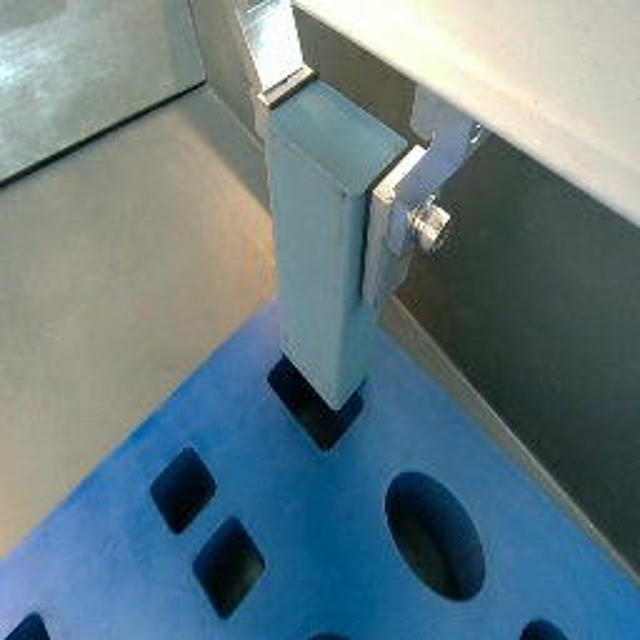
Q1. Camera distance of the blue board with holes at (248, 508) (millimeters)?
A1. 165 millimetres

